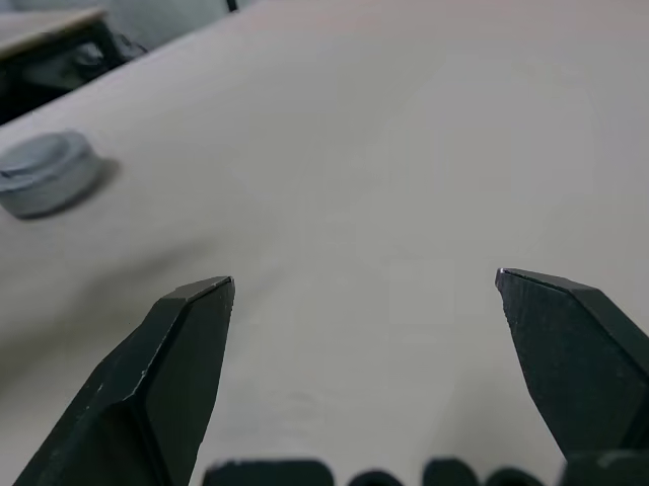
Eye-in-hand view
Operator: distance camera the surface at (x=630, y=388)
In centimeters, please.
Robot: 6.4
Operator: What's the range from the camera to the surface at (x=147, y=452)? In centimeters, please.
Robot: 6.3
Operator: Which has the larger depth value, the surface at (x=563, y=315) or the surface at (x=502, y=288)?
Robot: surface at (x=502, y=288)
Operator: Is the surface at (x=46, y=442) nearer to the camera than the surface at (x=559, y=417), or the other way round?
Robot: surface at (x=46, y=442)
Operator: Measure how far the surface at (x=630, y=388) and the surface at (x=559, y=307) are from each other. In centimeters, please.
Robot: 1.9
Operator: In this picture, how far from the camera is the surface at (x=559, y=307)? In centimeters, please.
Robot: 7.9
